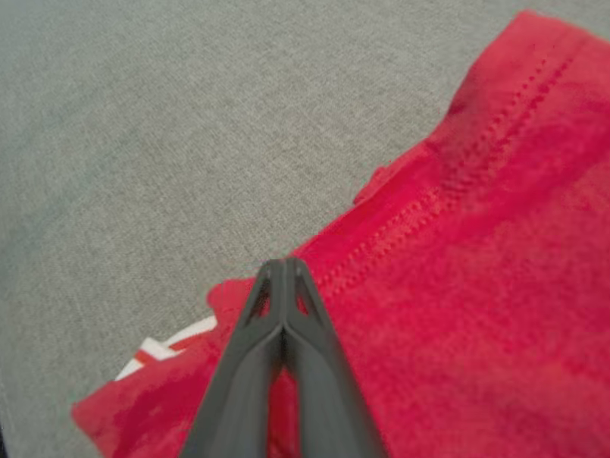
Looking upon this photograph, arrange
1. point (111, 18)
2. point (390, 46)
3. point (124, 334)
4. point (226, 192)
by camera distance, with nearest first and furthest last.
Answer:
point (124, 334) → point (226, 192) → point (390, 46) → point (111, 18)

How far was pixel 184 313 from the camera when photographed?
0.405 ft

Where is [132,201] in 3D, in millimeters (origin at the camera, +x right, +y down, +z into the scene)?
(-72, -12, 151)

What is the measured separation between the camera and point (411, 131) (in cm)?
15.3

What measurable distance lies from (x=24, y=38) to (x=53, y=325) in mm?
220

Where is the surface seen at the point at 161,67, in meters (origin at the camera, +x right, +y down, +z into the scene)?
(-0.076, -0.086, 0.195)

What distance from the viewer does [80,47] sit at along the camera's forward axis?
8.56 inches

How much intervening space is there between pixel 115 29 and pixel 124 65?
0.043 m

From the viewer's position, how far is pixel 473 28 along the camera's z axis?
18.9cm

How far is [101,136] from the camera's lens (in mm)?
174

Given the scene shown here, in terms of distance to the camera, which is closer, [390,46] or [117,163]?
[117,163]

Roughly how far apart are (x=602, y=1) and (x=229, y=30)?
196 millimetres

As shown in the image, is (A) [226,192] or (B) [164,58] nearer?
(A) [226,192]

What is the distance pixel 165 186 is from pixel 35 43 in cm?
17.6

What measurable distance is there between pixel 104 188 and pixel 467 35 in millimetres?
184

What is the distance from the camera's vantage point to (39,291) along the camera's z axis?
0.137 m

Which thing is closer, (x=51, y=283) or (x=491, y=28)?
(x=51, y=283)

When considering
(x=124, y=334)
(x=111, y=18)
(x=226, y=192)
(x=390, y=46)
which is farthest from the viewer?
(x=111, y=18)

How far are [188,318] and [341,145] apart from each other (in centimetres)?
8.9

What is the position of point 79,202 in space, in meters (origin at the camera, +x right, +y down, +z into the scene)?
(-0.099, -0.012, 0.156)

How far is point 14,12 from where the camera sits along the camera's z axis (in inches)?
10.22

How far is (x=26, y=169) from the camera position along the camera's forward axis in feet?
0.566

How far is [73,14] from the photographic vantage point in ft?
0.794
